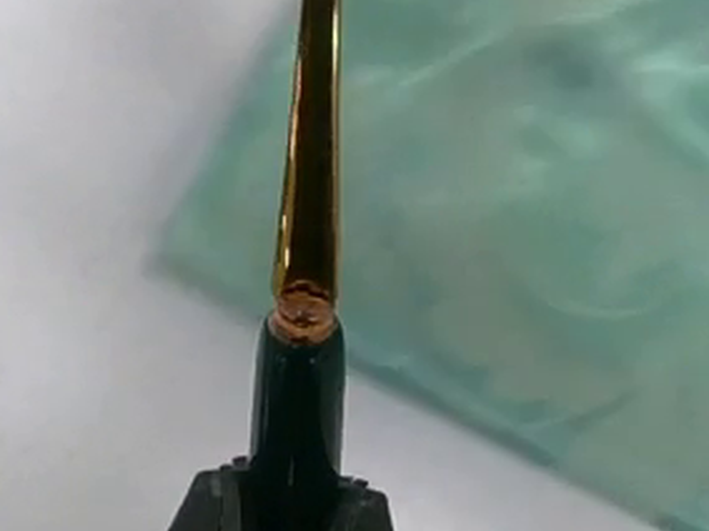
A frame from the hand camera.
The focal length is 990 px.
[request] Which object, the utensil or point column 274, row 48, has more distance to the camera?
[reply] That would be point column 274, row 48.
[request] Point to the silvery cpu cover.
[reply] I can't see the silvery cpu cover here.
